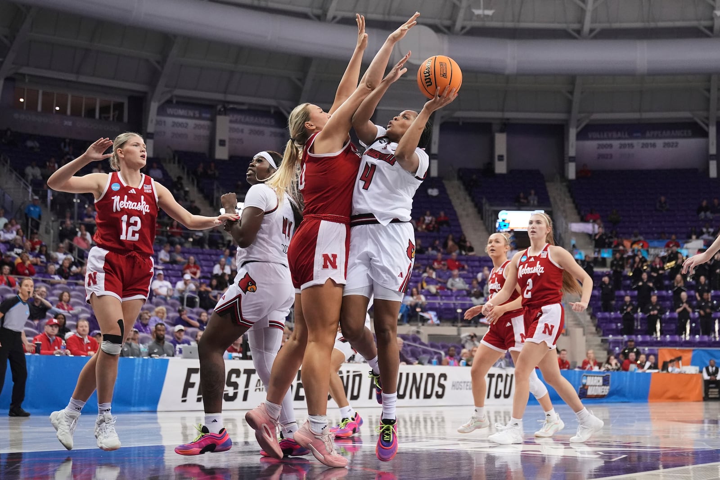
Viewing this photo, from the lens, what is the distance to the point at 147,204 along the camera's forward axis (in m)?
5.83

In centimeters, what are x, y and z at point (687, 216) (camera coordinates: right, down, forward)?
(1328, -95, 3131)

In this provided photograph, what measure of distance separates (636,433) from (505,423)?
1918mm

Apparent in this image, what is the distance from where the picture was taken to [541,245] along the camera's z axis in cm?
764

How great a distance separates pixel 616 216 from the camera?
103 feet

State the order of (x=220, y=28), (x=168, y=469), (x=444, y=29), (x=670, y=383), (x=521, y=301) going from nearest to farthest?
(x=168, y=469), (x=521, y=301), (x=670, y=383), (x=220, y=28), (x=444, y=29)

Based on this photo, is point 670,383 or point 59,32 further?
point 59,32

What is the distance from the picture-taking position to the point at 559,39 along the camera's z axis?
29.0 meters

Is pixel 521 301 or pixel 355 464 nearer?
pixel 355 464

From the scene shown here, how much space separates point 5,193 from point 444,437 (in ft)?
60.2

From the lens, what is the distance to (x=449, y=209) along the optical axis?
32031 millimetres

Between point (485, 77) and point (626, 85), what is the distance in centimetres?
617

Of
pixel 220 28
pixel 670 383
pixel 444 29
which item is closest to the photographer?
pixel 670 383

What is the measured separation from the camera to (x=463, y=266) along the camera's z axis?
86.8ft

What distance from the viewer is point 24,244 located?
18172 millimetres

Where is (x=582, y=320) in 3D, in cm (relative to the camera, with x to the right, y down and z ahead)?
(706, 257, 2453)

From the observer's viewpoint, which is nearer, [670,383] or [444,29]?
[670,383]

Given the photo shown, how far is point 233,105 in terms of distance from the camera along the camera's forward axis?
3238 cm

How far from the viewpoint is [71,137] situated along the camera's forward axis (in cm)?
2909

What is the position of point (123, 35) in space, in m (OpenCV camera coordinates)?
(-8.55, -7.41, 27.95)

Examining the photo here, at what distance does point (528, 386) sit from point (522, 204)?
25488mm

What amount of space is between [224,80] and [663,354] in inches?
770

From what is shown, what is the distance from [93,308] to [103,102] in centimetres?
2626
